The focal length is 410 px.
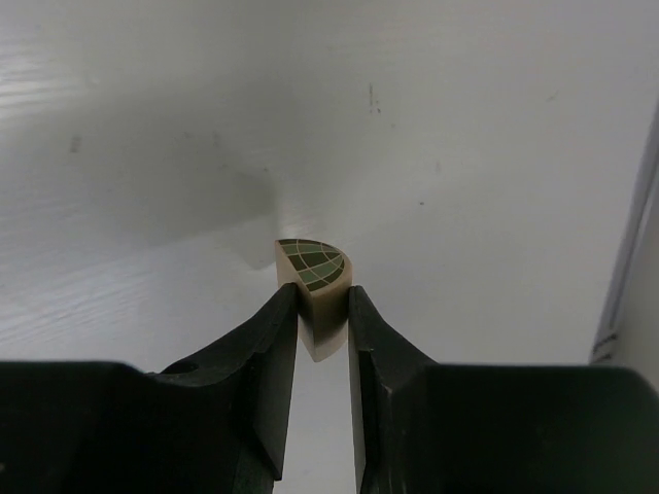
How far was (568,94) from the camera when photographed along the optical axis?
241mm

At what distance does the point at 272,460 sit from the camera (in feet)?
0.32

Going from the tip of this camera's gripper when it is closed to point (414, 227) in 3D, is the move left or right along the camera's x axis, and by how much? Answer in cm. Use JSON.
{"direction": "right", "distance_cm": 4.7}

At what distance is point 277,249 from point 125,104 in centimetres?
7.5

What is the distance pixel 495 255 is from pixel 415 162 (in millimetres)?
102

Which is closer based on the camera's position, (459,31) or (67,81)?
(67,81)

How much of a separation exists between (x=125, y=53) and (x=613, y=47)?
26.9 cm

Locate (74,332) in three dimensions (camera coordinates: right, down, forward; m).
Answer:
(-0.104, 0.035, 0.158)

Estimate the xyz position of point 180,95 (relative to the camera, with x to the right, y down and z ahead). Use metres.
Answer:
(-0.057, -0.053, 0.144)

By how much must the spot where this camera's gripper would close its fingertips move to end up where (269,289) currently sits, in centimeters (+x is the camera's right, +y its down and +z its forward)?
(-2.7, 0.3, 4.4)

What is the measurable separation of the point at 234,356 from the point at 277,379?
0.94 inches

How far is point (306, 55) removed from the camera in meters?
0.16

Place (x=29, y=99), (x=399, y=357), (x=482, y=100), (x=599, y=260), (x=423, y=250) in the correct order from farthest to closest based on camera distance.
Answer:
(x=599, y=260), (x=423, y=250), (x=482, y=100), (x=29, y=99), (x=399, y=357)

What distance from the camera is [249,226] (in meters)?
0.18

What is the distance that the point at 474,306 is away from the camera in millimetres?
277

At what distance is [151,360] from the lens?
0.18 meters

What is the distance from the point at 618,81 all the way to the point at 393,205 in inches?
7.12

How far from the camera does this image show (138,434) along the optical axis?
0.132 ft

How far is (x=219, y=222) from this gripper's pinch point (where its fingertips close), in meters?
0.06

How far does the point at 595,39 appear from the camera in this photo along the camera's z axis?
0.766 feet

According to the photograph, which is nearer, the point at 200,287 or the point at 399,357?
the point at 399,357

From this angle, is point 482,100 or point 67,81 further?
point 482,100

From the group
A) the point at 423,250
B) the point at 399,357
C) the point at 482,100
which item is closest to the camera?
the point at 399,357

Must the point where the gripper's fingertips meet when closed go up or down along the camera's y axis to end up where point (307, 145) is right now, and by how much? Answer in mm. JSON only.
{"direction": "up", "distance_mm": 62}

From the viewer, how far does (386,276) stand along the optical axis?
0.23 metres

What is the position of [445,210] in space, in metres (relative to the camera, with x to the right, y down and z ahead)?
(0.060, -0.019, 0.229)

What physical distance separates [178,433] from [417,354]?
5.1 cm
